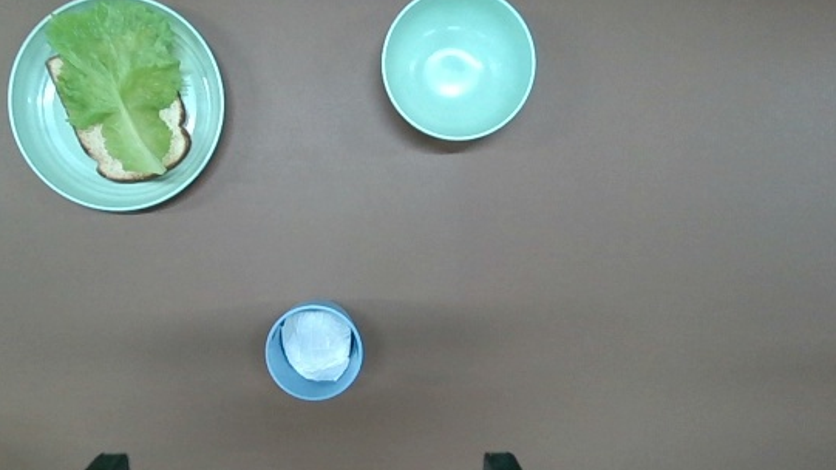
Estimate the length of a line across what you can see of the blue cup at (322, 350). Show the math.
Actual size ≈ 8.9 cm
Edges: (266, 350), (362, 350)
Apparent size = 362 - 266 = 96 px
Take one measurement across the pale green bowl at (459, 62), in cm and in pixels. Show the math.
Actual size ≈ 13.6 cm
Edges: (382, 62), (535, 62)
Apparent size = 535 - 382 = 153 px
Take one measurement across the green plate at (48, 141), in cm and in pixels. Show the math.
Actual size ≈ 20.0 cm
Edges: (8, 102), (223, 102)
Apparent size = 223 - 8 = 215 px
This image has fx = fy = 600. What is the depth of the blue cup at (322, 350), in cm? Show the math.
Depth = focal length · actual size / apparent size = 600 · 8.9 / 96 = 55.6 cm
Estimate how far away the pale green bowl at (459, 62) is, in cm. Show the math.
Depth = focal length · actual size / apparent size = 600 · 13.6 / 153 = 53.3 cm
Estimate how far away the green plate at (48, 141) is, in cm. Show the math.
Depth = focal length · actual size / apparent size = 600 · 20.0 / 215 = 55.8 cm
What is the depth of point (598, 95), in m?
0.578
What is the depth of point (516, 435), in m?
0.599
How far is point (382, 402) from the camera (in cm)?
59.6
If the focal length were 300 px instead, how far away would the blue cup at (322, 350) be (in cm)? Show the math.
Depth = focal length · actual size / apparent size = 300 · 8.9 / 96 = 27.8 cm
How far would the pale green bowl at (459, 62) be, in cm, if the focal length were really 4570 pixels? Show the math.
Depth = focal length · actual size / apparent size = 4570 · 13.6 / 153 = 406.2 cm
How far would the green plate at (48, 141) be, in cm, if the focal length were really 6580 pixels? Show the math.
Depth = focal length · actual size / apparent size = 6580 · 20.0 / 215 = 612.1 cm
